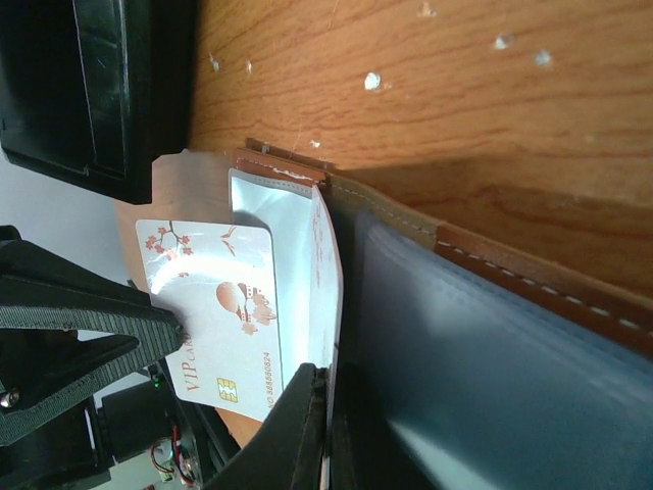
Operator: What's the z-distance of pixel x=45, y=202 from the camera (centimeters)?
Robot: About 57 cm.
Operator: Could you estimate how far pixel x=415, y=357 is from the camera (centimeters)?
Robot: 7 cm from the camera.
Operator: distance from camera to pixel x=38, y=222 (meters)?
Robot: Close to 0.57 m.
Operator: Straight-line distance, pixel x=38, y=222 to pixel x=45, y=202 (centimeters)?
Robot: Close to 3 cm.
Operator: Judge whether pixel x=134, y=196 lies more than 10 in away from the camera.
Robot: no
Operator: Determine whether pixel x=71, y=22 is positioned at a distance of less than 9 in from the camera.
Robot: yes
